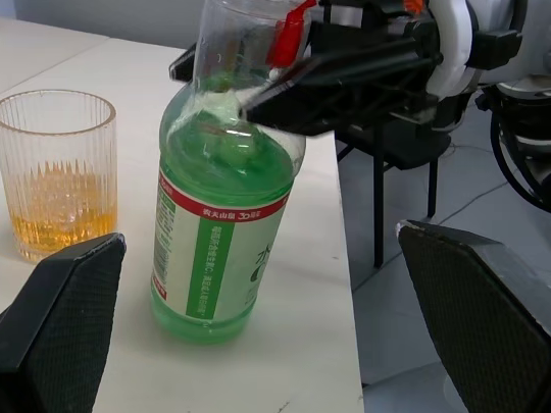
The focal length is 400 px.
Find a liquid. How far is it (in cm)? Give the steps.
Location: (80, 218)
Opposite edges: (12, 226), (110, 188)
Apparent size = √((110 − 12)² + (226 − 188)²) = 105 px
Real size ≈ 6.3 cm
Depth = focal length × real size ÷ apparent size = 400 × 6.3 ÷ 105 = 24.0 cm
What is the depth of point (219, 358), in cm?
22.0
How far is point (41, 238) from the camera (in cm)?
24.2
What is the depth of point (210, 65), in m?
0.147
